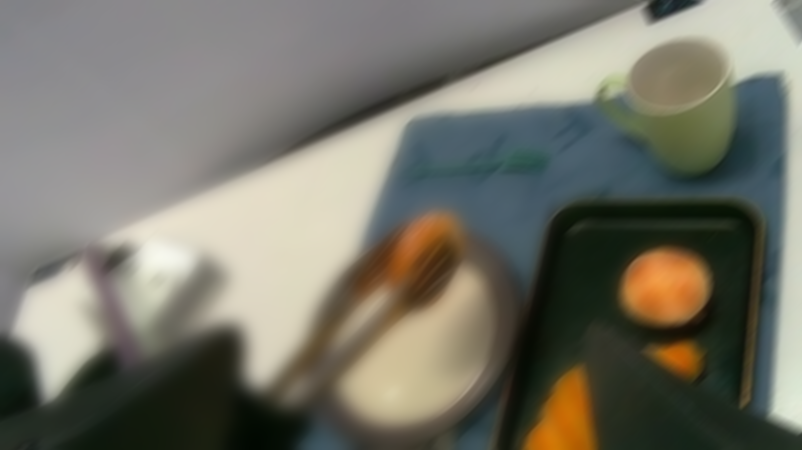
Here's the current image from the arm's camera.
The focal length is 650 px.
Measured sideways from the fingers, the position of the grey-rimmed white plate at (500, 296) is 2.3 in to the right.
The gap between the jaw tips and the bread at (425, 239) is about 13.0 in.
